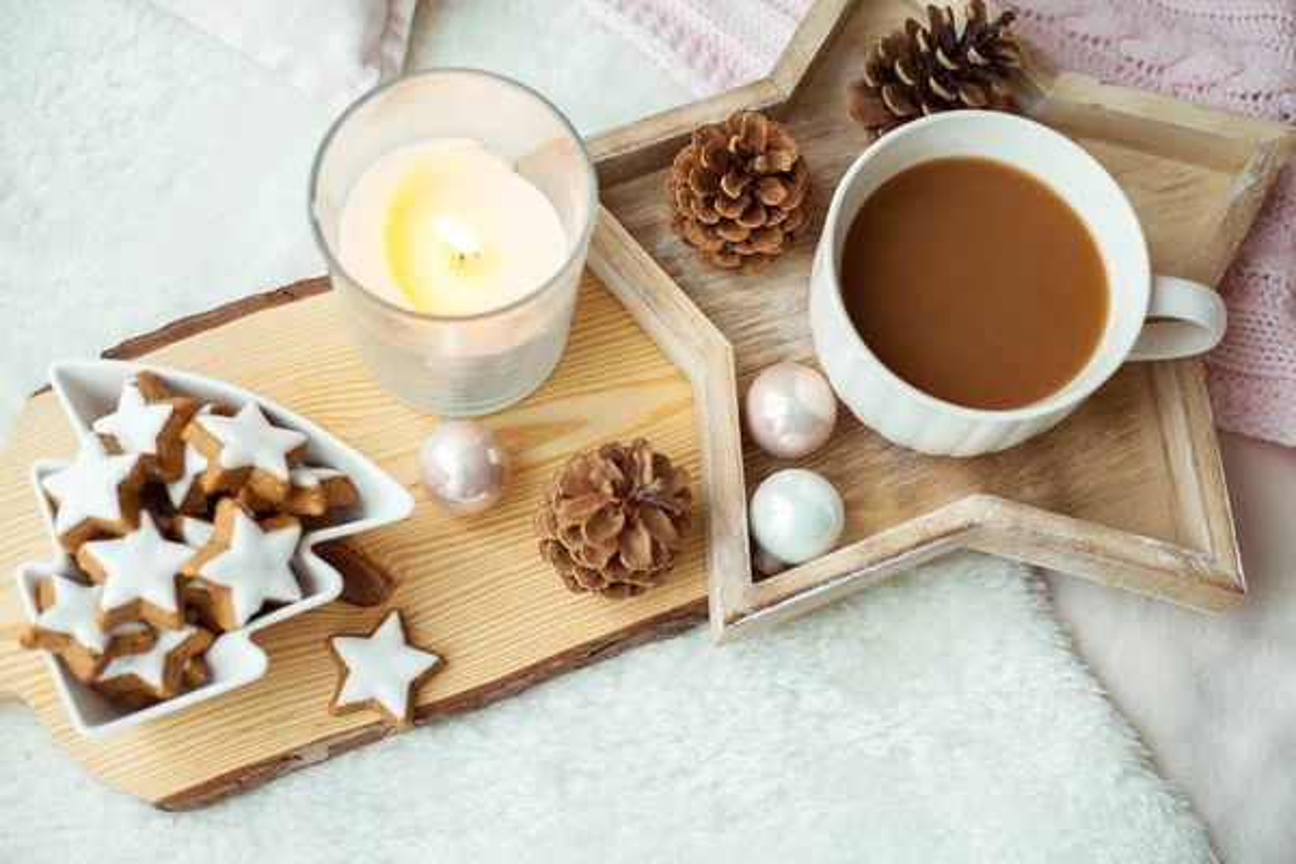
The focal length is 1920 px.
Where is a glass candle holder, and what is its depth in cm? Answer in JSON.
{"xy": [461, 312], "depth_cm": 57.2}
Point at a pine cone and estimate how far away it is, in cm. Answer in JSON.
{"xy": [739, 191], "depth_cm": 58.4}
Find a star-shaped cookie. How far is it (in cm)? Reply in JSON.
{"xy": [81, 627], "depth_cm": 52.9}
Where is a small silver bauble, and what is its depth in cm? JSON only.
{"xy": [795, 519], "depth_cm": 57.0}
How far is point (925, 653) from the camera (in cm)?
63.5
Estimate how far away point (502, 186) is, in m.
0.59
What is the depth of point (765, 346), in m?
0.60
